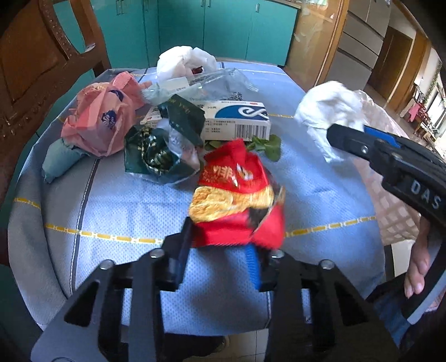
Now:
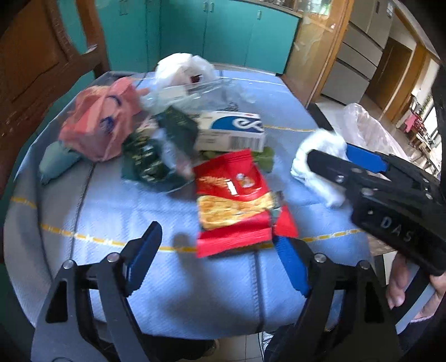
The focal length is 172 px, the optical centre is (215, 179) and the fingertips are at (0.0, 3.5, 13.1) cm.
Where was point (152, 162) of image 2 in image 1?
[156, 152]
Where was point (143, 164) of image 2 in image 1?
[148, 155]
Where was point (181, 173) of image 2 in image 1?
[188, 162]
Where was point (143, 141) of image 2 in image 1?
[147, 131]
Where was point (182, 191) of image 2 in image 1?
[189, 182]
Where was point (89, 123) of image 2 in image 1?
[91, 119]
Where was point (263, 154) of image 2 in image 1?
[269, 142]
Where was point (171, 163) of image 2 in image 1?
[177, 153]
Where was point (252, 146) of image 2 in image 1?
[258, 134]
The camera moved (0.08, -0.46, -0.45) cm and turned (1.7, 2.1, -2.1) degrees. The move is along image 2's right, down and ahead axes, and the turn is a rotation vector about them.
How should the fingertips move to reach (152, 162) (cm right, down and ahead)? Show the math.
In image 1: (156, 152)
Lens distortion: small
Without the rotation = (156, 152) rotated by (-1.7, -2.1, 2.1) degrees = (150, 155)
Disparity in y = 155 - 162 = -7 px, too small to triangulate
Depth: about 12.0 cm
Right of the camera: about -4.7 cm
Down from the camera: about -1.3 cm
From the fingertips = (right, down, depth) - fingertips = (-4.7, -1.3, 12.0) - (0.0, 3.5, 13.1) = (-4.7, -4.8, -1.1) cm
Would closing now pinch that exact spot? no
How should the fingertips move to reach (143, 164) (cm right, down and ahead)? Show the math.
In image 1: (148, 155)
Lens distortion: small
Without the rotation = (148, 155) rotated by (-1.7, -2.1, 2.1) degrees = (142, 157)
Disparity in y = 157 - 164 = -7 px, too small to triangulate
Depth: about 12.1 cm
Right of the camera: about -5.5 cm
Down from the camera: about -1.1 cm
From the fingertips = (right, down, depth) - fingertips = (-5.5, -1.1, 12.1) - (0.0, 3.5, 13.1) = (-5.5, -4.6, -1.0) cm
Would closing now pinch that exact spot? no
